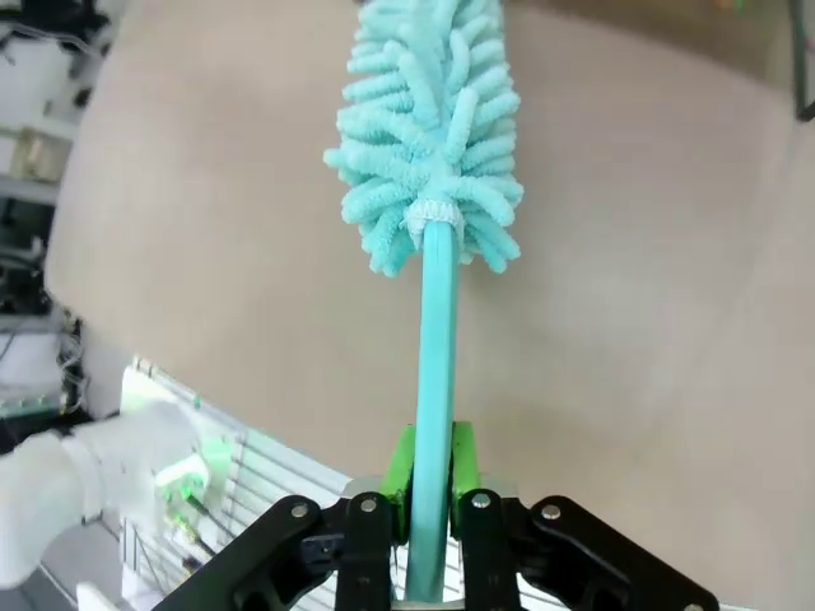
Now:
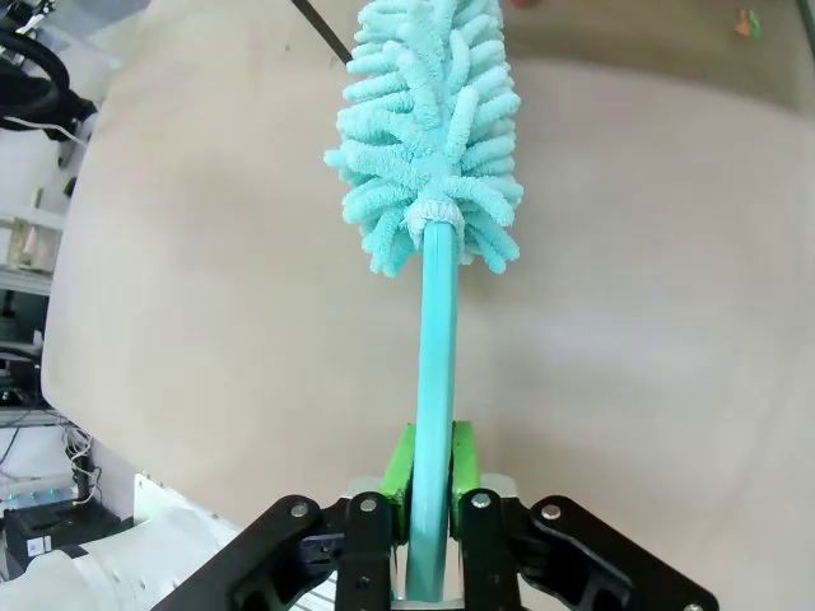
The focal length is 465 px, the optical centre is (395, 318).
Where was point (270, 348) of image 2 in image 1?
[264, 243]
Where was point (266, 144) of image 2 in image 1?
[277, 61]
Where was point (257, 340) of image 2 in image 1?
[253, 235]
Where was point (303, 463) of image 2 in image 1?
[283, 349]
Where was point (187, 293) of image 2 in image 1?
[192, 192]
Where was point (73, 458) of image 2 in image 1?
[62, 367]
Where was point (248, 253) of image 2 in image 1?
[252, 158]
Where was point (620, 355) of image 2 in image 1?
[572, 272]
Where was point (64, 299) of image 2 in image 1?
[72, 199]
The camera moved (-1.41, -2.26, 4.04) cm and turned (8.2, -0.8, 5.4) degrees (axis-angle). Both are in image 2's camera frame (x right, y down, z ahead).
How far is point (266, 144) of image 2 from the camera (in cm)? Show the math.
Same point in image 1: (277, 61)
Lens distortion: too large to triangulate
Estimated depth ≈ 39.2 cm
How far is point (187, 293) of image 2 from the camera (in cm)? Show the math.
Same point in image 1: (192, 192)
Lens distortion: too large to triangulate
Estimated depth ≈ 42.1 cm
